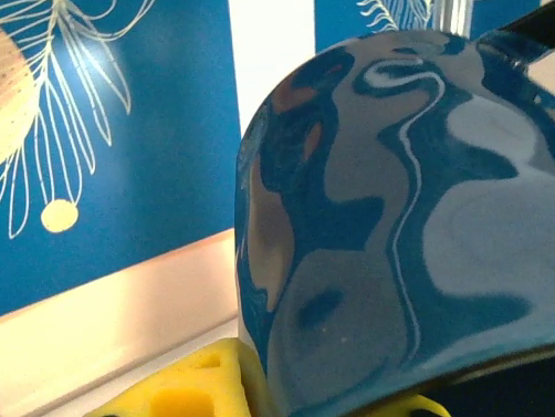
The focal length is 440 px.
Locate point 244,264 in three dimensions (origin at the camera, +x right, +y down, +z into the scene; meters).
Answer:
(-0.007, 0.011, 0.088)

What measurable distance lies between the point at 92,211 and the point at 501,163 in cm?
46.0

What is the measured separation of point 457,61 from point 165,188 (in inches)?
17.70

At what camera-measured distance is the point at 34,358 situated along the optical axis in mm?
471

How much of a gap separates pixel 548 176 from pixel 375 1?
626mm

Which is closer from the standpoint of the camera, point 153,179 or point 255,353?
point 255,353

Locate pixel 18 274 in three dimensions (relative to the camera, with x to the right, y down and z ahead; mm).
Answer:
(-266, 68, 433)

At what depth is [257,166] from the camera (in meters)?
0.096

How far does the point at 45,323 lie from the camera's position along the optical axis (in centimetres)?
46.7

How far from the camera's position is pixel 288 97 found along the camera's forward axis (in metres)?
0.099

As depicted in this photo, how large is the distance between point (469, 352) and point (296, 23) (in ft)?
1.810

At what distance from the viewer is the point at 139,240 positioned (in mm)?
505

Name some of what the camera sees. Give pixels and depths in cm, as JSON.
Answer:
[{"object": "mug", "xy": [425, 216], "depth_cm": 6.0}]

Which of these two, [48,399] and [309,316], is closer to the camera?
[309,316]

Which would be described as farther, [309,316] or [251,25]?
[251,25]

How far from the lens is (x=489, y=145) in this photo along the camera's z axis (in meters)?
0.067

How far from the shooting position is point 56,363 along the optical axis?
0.489 m

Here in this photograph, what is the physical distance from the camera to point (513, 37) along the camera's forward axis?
0.094 metres
